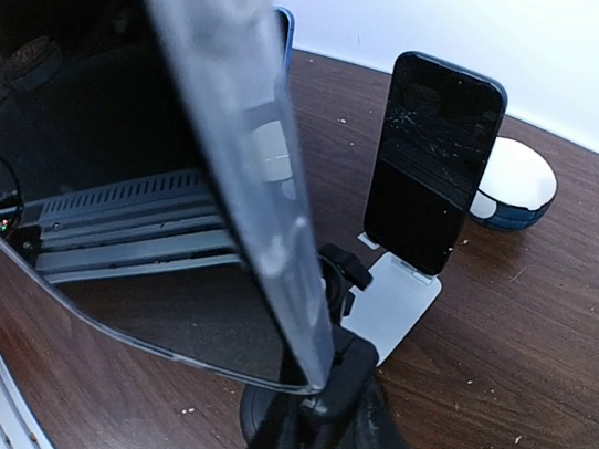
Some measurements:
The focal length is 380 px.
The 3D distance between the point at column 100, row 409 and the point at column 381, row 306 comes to 0.273 m.
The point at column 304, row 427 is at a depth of 0.079 m.
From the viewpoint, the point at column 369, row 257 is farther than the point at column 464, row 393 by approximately 0.098 m.
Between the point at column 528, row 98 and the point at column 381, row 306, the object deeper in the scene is the point at column 528, row 98.
